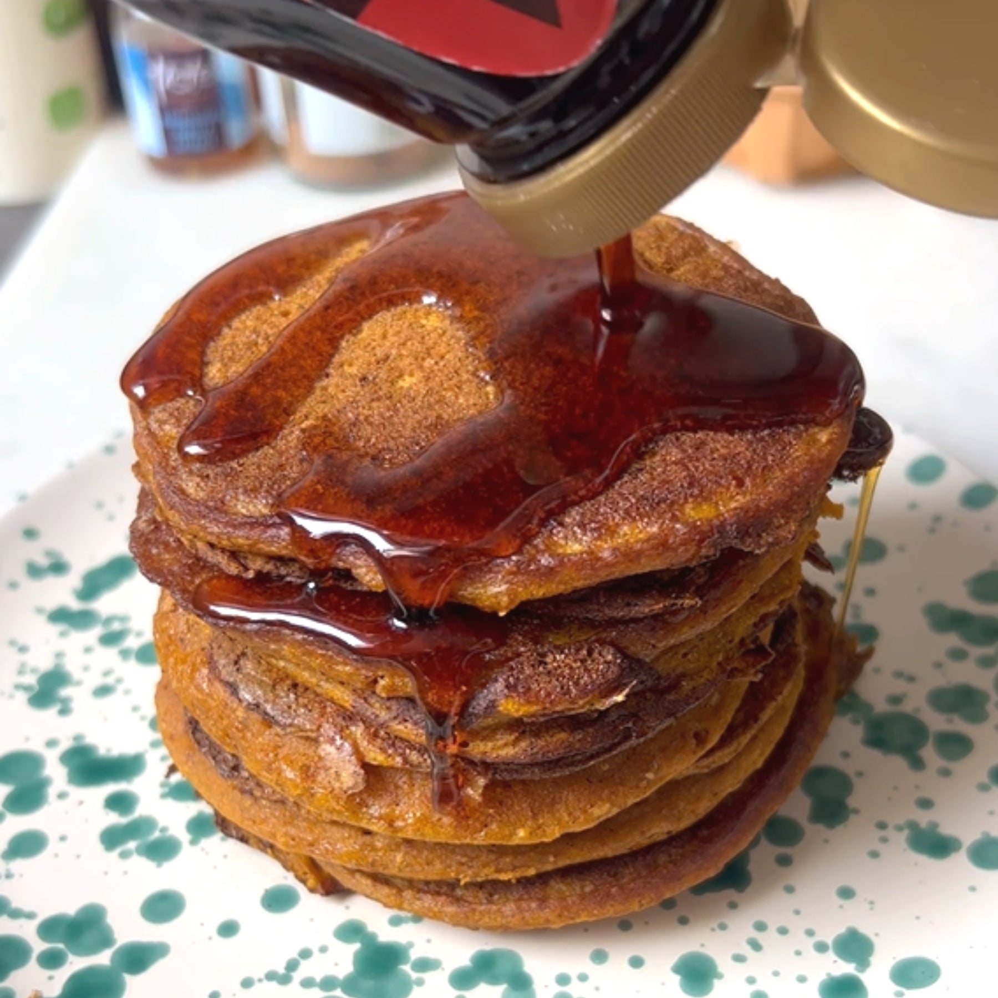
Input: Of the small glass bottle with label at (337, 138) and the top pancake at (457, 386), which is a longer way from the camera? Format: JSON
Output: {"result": "small glass bottle with label"}
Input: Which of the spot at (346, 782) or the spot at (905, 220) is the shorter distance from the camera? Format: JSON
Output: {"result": "spot at (346, 782)"}
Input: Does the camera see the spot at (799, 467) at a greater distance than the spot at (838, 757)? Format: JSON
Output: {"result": false}
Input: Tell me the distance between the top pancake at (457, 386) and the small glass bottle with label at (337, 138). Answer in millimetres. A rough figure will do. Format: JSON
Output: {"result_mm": 259}
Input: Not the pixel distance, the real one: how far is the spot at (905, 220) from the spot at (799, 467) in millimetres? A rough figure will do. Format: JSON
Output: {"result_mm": 247}
